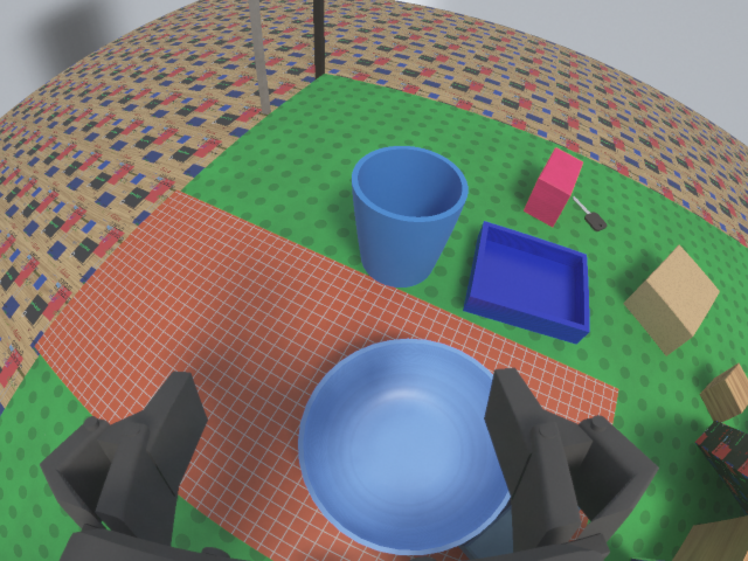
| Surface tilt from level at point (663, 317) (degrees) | 90 |
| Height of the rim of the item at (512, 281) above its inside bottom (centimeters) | 1.7 |
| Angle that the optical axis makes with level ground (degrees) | 55 |
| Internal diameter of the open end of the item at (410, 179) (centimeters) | 7.3 |
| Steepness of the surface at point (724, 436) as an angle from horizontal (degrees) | 90 |
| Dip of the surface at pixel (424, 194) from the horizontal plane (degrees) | 84 |
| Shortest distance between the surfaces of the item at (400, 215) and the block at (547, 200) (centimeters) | 11.4 |
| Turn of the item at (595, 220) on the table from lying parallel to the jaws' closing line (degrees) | 66 |
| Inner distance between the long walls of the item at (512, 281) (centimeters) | 7.5 |
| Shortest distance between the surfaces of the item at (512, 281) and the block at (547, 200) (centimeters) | 4.5 |
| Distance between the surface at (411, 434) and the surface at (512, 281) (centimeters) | 15.8 |
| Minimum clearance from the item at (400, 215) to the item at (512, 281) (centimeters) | 3.0 |
